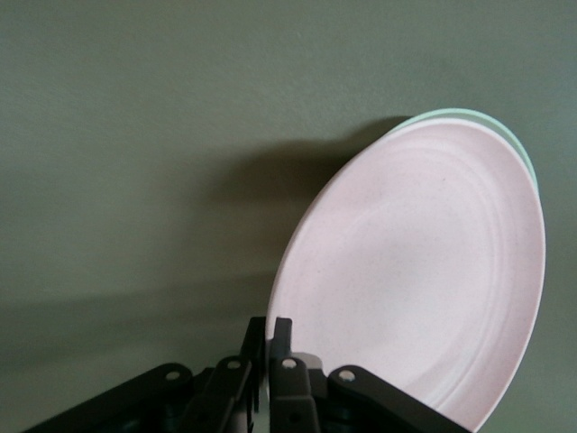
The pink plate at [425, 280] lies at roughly 19.6 cm from the camera.
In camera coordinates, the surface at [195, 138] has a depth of 19.1 cm.
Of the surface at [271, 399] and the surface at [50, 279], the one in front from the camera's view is the surface at [271, 399].
